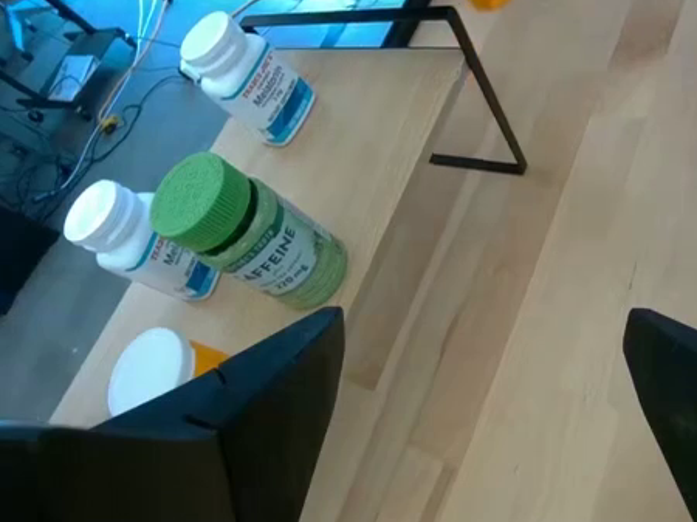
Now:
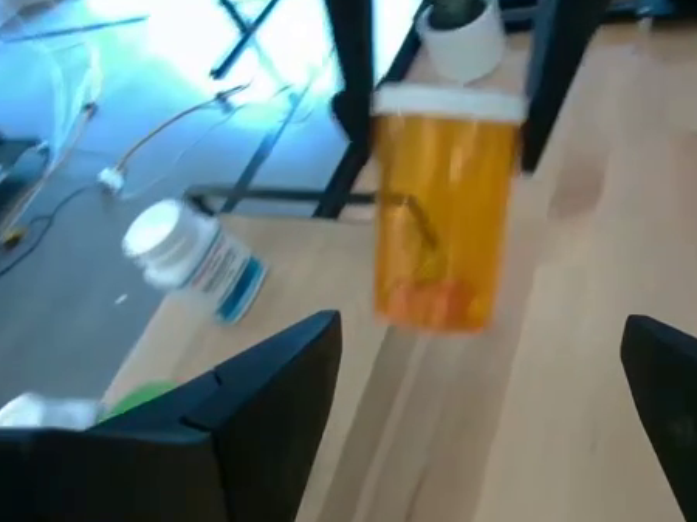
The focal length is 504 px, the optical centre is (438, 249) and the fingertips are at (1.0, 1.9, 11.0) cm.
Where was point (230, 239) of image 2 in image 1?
[278, 62]
